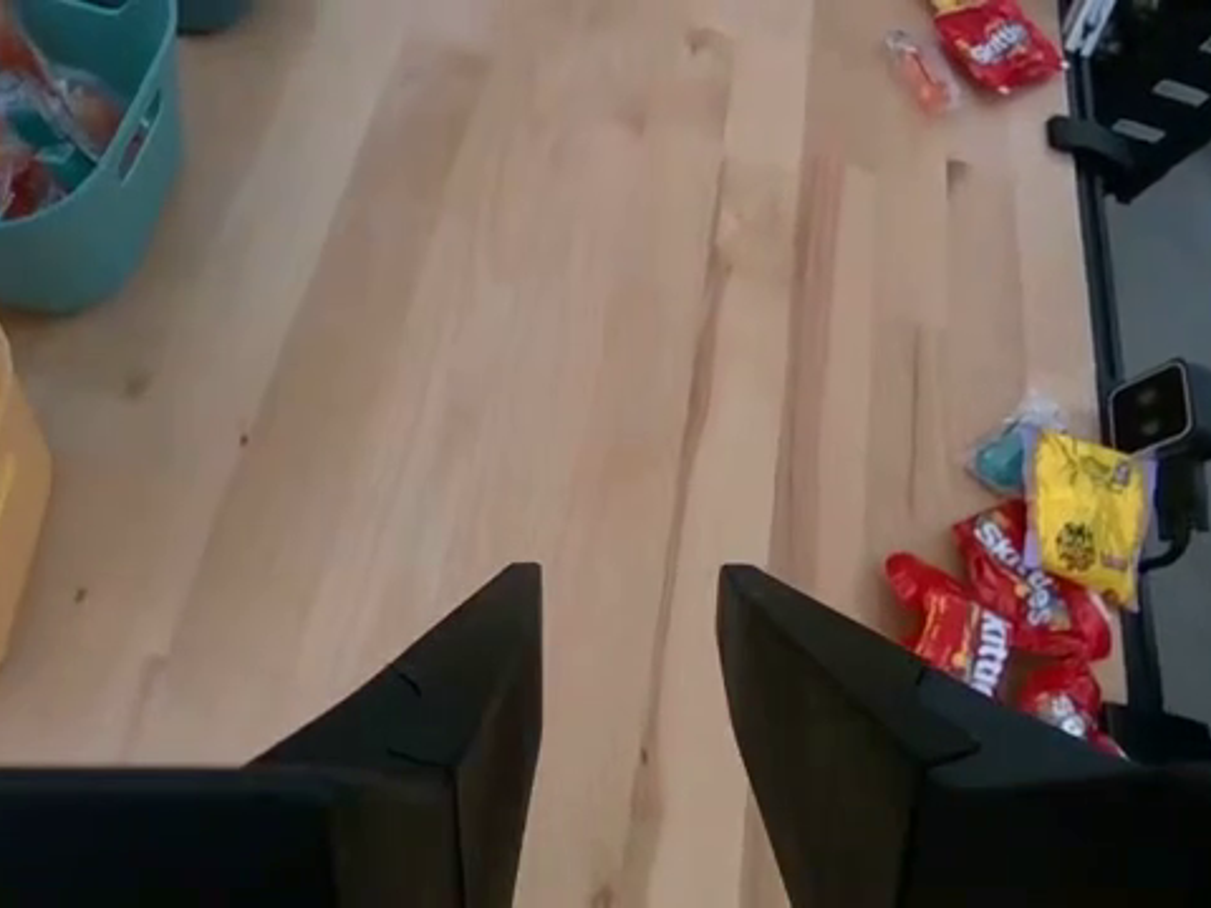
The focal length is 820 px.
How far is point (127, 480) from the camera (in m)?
0.328
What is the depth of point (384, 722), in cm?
6.5
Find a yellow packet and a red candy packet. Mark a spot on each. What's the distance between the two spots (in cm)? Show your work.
Yellow packet: pixel (1093, 483), depth ≈ 39.9 cm
Red candy packet: pixel (1053, 614), depth ≈ 37.9 cm
Offset across the image ≈ 6.9 cm
Depth offset = 39.9 − 37.9 = 2.0 cm
Straight-line distance = √(offset across the image² + depth offset²) = √(6.9² + 2.0²) = 7.2 cm
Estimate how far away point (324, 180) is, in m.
0.402
